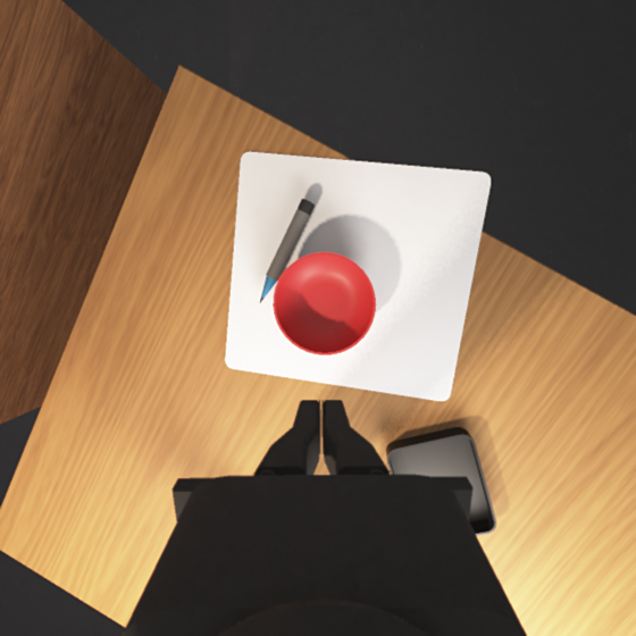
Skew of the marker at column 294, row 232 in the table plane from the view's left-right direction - 63°
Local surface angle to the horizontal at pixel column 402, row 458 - 0°
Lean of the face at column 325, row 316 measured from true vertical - 90°
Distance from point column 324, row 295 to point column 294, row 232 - 8.4cm
